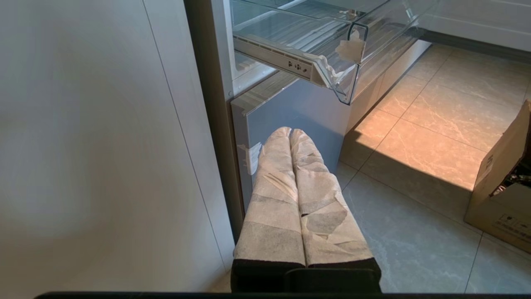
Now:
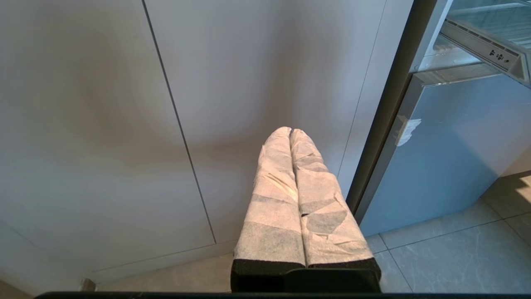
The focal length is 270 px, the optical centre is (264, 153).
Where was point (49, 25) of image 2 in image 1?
out of view
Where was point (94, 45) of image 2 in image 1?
out of view
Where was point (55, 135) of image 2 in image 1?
out of view
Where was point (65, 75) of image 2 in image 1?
out of view
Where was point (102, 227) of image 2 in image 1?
out of view
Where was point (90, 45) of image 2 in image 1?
out of view
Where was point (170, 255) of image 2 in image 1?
out of view
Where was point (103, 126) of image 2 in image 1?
out of view
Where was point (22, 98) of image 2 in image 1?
out of view
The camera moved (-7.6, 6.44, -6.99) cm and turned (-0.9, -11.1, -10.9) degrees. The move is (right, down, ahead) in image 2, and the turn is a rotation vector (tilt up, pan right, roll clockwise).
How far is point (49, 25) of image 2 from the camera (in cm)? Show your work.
Same point in image 1: out of view, so can't triangulate
Depth by eye ≈ 39.6 cm
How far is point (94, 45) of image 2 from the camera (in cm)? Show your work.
Same point in image 1: out of view, so can't triangulate
Depth by eye ≈ 43.1 cm
